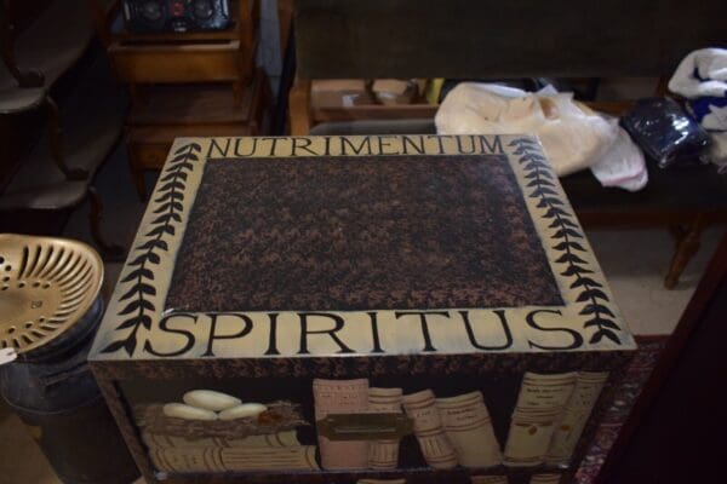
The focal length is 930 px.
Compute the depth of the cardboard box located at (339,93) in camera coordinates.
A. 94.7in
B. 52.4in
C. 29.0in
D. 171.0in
A
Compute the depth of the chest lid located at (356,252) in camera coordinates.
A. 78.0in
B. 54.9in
B
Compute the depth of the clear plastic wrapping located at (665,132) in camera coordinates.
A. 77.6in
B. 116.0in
A
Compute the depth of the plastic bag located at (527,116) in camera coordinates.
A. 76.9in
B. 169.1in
A
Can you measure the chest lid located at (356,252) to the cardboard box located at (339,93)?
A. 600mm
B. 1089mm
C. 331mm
B
